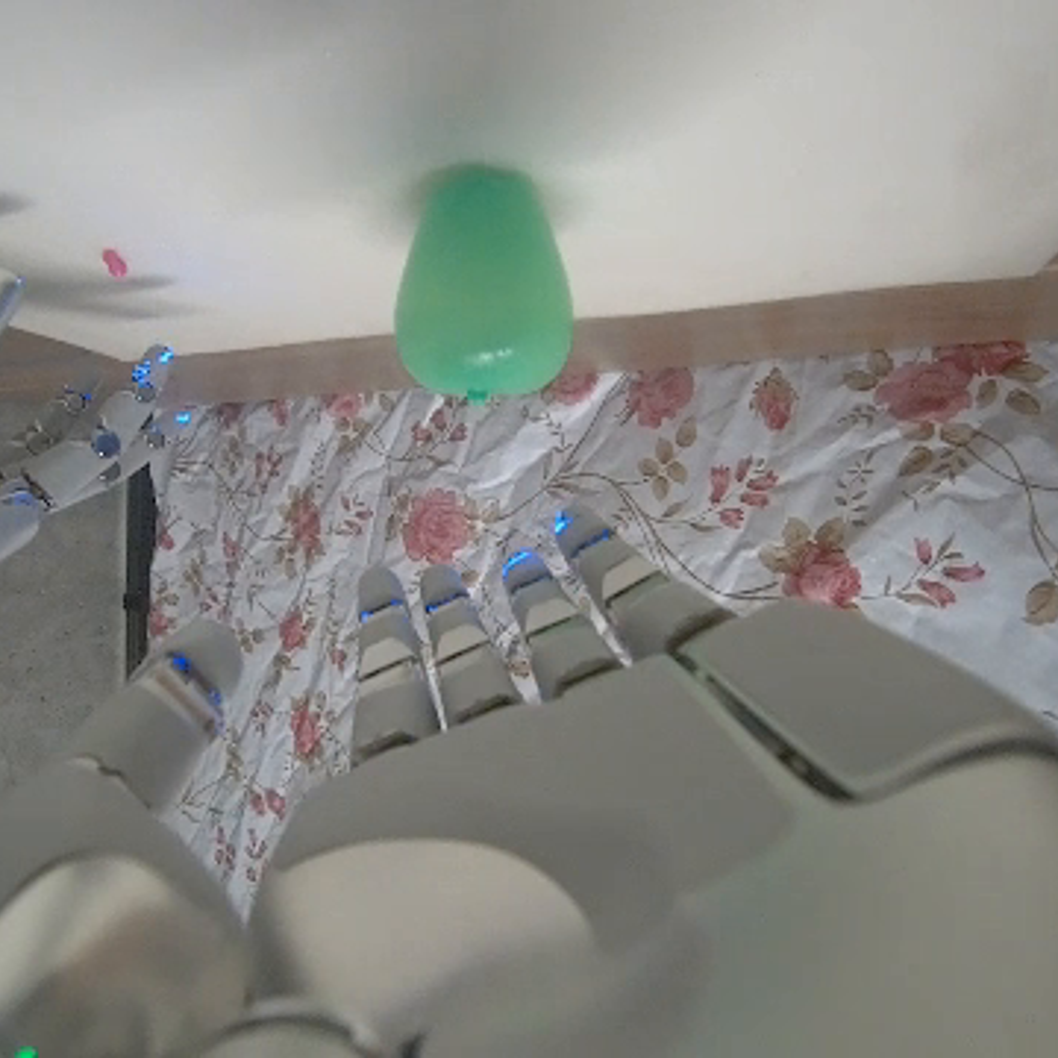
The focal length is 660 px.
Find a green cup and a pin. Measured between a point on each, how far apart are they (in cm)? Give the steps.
Green cup: at (483, 277), depth: about 22.9 cm
Pin: at (110, 265), depth: about 33.4 cm
Gap in the image plane: about 19.2 cm
Depth gap = 33.4 - 22.9 = 10.5 cm
Total distance = sqrt(gap in the image plane^2 + depth gap^2) = sqrt(19.2^2 + 10.5^2) = 21.9 cm
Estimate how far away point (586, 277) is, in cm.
33.2
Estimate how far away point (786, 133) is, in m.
0.212
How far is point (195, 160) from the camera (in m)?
0.237
